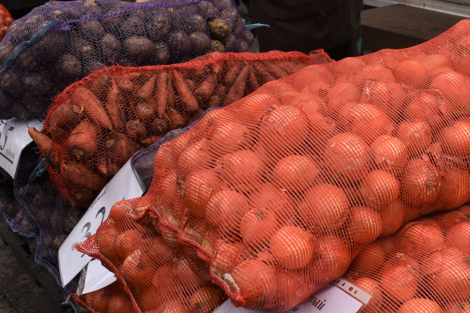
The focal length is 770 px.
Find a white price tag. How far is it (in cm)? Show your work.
Pixel: (96, 219)
Edge pixels: (62, 283), (132, 167)
Size in pixels = sqrt((132 - 62)^2 + (283 - 167)^2) = 135 px
Physical size: about 24.7 cm
Distance = focal length * physical size / size in pixels = 770 * 24.7 / 135 = 140.9 cm
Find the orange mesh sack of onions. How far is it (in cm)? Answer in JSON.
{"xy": [357, 156], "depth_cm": 112.9}
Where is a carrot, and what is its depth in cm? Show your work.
Pixel: (115, 106)
Edge pixels: (113, 82), (117, 127)
Size in pixels = sqrt((117 - 113)^2 + (127 - 82)^2) = 45 px
Physical size: about 8.4 cm
Distance = focal length * physical size / size in pixels = 770 * 8.4 / 45 = 143.7 cm
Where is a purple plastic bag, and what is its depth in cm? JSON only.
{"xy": [105, 43], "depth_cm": 148.2}
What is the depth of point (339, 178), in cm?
112.4
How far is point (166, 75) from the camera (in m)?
1.472
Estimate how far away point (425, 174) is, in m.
1.150
